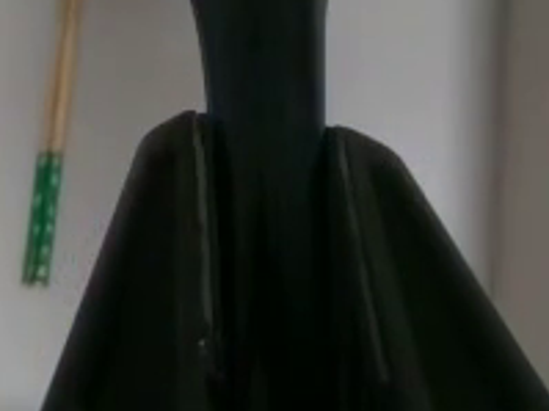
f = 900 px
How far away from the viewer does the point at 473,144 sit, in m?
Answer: It's about 0.494 metres away.
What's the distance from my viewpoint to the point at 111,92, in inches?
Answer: Around 18.9 inches.
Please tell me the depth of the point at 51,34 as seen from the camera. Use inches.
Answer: I'd say 18.7 inches.
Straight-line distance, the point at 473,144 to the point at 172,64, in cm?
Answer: Roughly 16.7 centimetres in a straight line.
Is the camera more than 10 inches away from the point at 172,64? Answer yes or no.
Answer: Yes
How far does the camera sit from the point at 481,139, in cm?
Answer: 49.3 centimetres, roughly.
